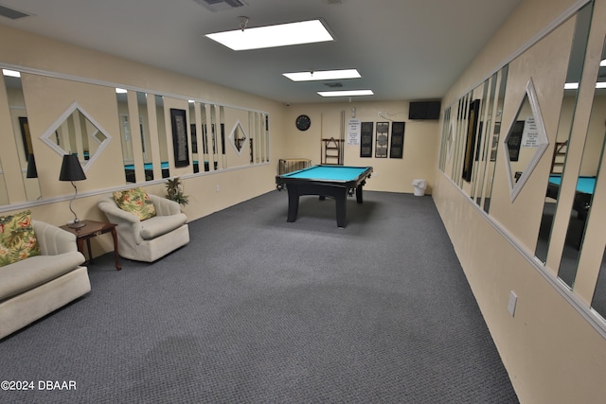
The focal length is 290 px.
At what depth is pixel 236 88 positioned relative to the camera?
592cm

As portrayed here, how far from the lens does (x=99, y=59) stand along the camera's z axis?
3.49 metres

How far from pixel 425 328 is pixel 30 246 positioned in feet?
11.5

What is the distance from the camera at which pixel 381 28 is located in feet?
8.92

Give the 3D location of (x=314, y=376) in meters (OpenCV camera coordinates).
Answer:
(0.07, 1.08, 1.79)

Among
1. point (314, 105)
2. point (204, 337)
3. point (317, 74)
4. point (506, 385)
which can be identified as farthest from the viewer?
point (314, 105)

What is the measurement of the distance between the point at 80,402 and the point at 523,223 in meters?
2.78

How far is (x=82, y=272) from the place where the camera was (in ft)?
8.50

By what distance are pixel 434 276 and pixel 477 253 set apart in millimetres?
542

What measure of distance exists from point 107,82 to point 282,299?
3380mm

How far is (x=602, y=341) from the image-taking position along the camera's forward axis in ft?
3.32

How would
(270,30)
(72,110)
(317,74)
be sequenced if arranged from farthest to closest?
(317,74), (72,110), (270,30)

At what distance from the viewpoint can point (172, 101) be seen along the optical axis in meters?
4.57

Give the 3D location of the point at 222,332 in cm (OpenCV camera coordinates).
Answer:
(-62, 99, 220)

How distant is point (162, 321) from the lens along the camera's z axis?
2.33 m

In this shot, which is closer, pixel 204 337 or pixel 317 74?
pixel 204 337

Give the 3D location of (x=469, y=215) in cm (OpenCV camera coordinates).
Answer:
(182, 14, 316)

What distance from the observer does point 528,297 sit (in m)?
1.62

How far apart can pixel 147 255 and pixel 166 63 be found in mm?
2649

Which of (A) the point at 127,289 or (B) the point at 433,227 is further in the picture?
(B) the point at 433,227

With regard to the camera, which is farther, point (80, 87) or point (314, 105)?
point (314, 105)

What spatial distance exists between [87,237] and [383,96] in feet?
21.2

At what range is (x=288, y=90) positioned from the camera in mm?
6047
